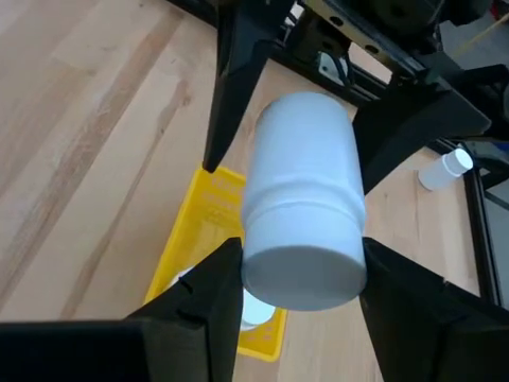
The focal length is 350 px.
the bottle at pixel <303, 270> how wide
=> The real-world width of the bottle at pixel <303, 270> is close to 3.5 cm.
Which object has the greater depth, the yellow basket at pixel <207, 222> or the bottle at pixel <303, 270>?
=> Between the yellow basket at pixel <207, 222> and the bottle at pixel <303, 270>, the greater distance from the camera belongs to the yellow basket.
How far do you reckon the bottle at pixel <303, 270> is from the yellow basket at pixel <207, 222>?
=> In the real scene, the bottle at pixel <303, 270> and the yellow basket at pixel <207, 222> are separated by 27.7 cm, point to point.
